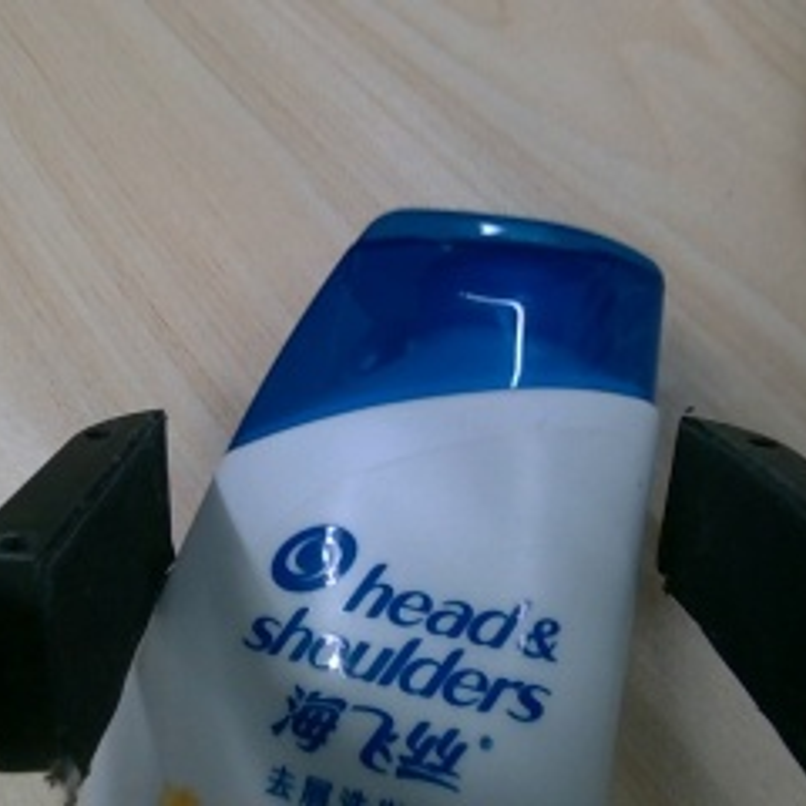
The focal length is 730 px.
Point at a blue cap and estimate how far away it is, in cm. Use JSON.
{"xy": [475, 330], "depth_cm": 7.7}
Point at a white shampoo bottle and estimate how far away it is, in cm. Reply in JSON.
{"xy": [424, 656], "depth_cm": 8.0}
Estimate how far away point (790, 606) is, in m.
0.071
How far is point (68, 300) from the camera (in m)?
0.130
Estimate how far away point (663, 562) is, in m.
0.094
